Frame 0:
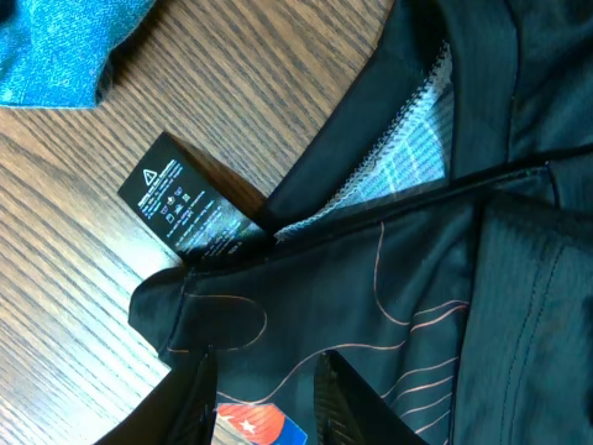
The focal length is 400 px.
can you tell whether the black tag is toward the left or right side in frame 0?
left
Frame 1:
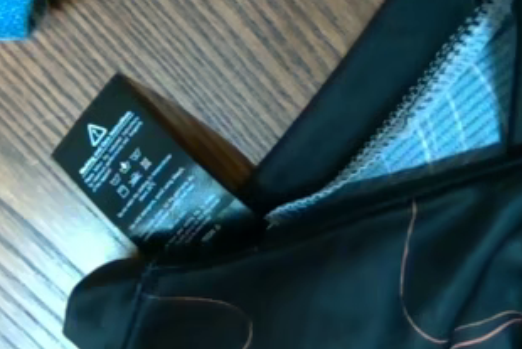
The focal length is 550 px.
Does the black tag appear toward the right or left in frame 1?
left
